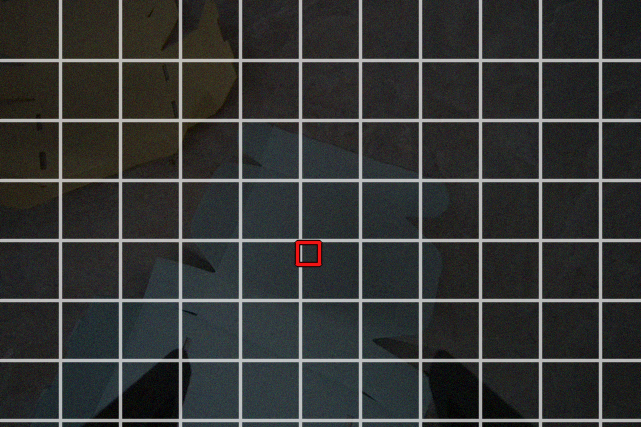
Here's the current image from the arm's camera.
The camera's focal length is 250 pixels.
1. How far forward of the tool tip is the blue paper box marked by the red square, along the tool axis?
12.6 centimeters
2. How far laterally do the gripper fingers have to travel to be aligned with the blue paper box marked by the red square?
right: 0.6 centimeters
